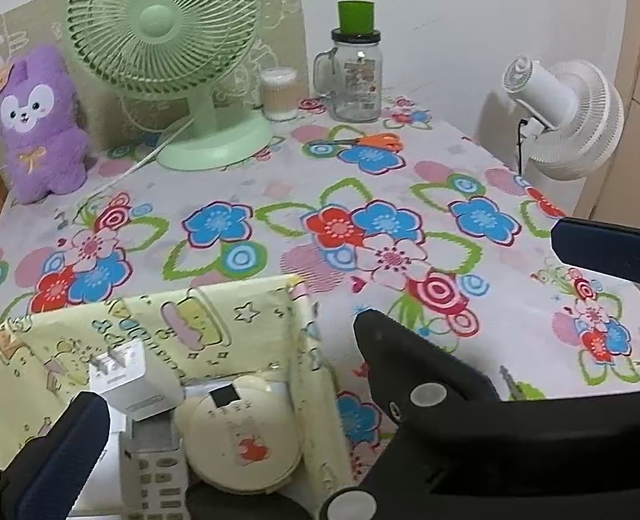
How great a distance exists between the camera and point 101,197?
45.9 cm

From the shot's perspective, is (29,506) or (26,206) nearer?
(29,506)

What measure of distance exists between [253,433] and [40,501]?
0.172 meters

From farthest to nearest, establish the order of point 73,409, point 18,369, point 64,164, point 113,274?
point 64,164 > point 113,274 > point 18,369 > point 73,409

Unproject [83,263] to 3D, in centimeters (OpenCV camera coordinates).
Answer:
(-25.1, 0.1, 36.7)

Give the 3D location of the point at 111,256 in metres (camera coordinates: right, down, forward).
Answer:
(-0.216, -0.006, 0.371)

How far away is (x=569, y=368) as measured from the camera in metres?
0.273

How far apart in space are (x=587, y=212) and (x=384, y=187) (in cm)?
119.3

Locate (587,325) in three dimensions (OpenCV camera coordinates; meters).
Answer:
(0.251, 0.054, 0.302)

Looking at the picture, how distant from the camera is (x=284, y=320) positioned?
0.228 m

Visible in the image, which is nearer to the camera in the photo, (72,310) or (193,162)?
(72,310)

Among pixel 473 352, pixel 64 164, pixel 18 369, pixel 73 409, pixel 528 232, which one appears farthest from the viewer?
pixel 64 164

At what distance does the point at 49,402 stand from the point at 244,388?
0.139 meters

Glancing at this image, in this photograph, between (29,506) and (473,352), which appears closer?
(29,506)

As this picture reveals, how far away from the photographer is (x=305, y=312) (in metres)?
0.198

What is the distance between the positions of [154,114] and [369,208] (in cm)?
39.6

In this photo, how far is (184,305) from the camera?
20.8 cm

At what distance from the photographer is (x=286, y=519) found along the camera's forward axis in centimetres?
17.8

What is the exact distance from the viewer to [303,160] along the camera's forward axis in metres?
0.498

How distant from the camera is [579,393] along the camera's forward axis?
0.254 m

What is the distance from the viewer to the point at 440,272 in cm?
35.1

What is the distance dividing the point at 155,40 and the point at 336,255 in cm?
28.4

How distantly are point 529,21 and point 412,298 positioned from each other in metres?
0.837
